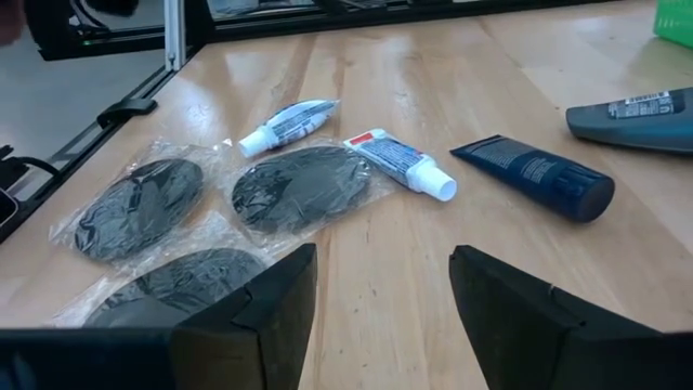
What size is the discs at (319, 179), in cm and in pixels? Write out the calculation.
Physical span ≈ 9.8 cm
Opposite edges: (238, 214), (367, 160)
Span in pixels = √((367 - 238)² + (214 - 160)²) = 140 px
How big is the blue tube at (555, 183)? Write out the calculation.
Physical span ≈ 9.7 cm
Opposite edges: (463, 146), (607, 205)
Span in pixels = √((607 - 463)² + (205 - 146)²) = 156 px
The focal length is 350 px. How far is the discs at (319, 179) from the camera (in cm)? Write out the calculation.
Depth = focal length × physical span / span in pixels = 350 × 9.8 / 140 = 24.5 cm
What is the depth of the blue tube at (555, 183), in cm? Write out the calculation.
Depth = focal length × physical span / span in pixels = 350 × 9.7 / 156 = 21.8 cm
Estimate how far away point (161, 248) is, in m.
0.220
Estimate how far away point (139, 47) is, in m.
0.567
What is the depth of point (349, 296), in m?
0.185
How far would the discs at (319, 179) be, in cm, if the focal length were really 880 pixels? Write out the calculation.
Depth = focal length × physical span / span in pixels = 880 × 9.8 / 140 = 61.6 cm
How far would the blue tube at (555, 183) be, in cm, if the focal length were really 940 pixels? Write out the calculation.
Depth = focal length × physical span / span in pixels = 940 × 9.7 / 156 = 58.4 cm
